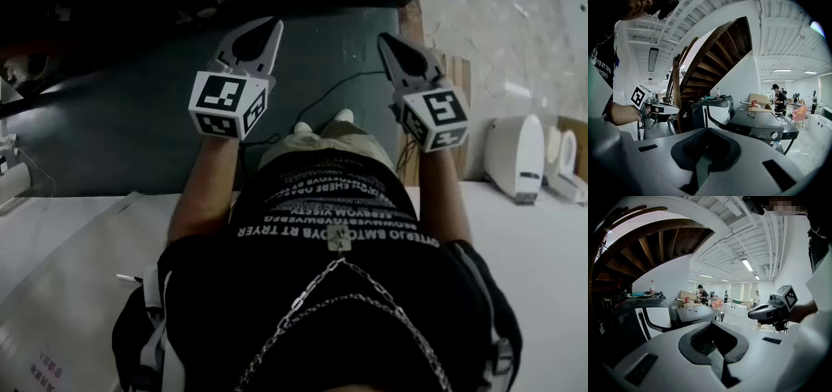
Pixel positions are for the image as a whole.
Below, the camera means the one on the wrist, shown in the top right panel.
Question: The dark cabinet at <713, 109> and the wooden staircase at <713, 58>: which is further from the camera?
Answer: the wooden staircase

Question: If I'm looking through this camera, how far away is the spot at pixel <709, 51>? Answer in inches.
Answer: 37.5 in

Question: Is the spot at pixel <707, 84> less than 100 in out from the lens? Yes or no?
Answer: yes

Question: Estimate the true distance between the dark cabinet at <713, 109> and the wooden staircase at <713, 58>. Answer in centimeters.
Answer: 107.0 cm

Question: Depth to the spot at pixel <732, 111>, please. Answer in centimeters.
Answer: 163.0 cm

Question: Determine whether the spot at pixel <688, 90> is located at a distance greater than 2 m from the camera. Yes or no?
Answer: no

